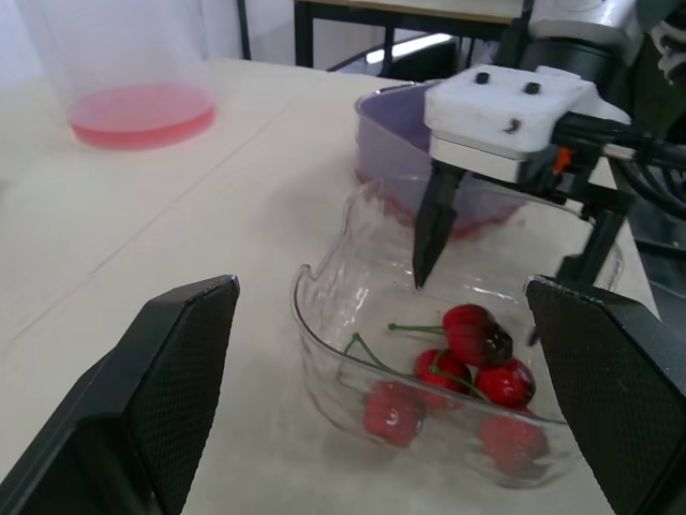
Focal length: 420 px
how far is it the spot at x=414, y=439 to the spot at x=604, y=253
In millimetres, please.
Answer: Estimated: 124 millimetres.
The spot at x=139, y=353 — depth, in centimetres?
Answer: The depth is 6 centimetres.
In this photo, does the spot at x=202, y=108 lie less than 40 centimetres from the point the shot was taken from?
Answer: nope
